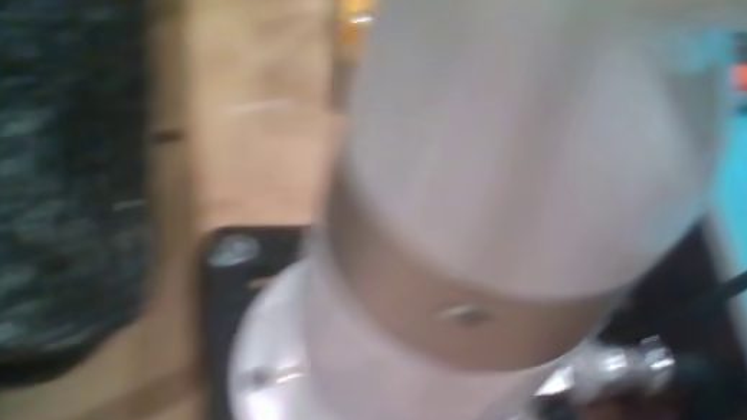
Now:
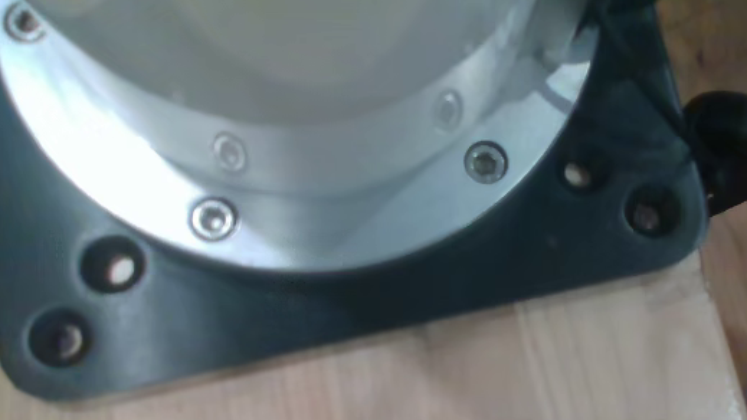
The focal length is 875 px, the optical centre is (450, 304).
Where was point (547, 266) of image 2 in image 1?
out of view
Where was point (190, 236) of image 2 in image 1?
out of view
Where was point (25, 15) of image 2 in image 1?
moved
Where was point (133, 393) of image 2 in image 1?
out of view
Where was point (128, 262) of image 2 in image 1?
out of view
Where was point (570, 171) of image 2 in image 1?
out of view
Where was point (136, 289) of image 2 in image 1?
out of view
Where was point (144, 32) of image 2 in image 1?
moved
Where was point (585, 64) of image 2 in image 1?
out of view
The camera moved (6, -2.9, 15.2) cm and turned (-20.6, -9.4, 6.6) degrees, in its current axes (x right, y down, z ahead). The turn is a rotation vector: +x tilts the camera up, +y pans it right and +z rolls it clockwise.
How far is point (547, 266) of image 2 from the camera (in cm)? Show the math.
Same point in image 1: out of view, so can't triangulate
Depth by eye ≈ 18.9 cm
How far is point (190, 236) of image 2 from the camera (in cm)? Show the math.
Same point in image 1: out of view, so can't triangulate
Depth by eye ≈ 16.3 cm
